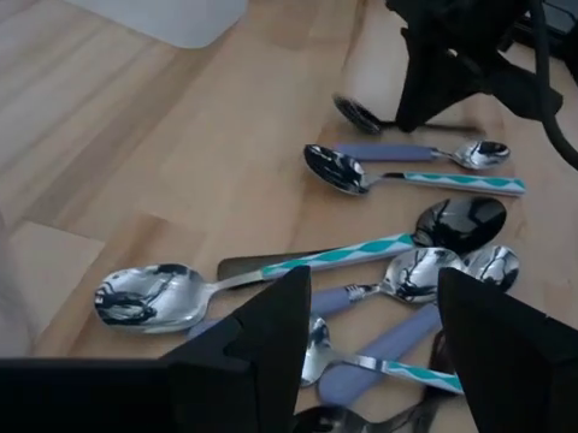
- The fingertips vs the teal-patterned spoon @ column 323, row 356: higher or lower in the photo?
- Higher
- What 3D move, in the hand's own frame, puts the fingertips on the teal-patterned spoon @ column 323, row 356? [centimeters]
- Left 2.0 cm, down 7.2 cm, forward 6.0 cm
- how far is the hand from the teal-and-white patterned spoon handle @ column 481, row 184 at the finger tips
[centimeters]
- 23.7 cm
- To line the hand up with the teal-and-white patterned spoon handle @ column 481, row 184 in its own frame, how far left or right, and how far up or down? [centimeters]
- Right 10.1 cm, down 2.6 cm
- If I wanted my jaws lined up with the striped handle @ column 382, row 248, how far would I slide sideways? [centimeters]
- Right 1.3 cm
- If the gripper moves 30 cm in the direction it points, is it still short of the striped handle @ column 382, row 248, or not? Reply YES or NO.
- NO
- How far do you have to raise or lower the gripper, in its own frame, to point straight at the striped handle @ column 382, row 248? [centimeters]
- Down 4.1 cm
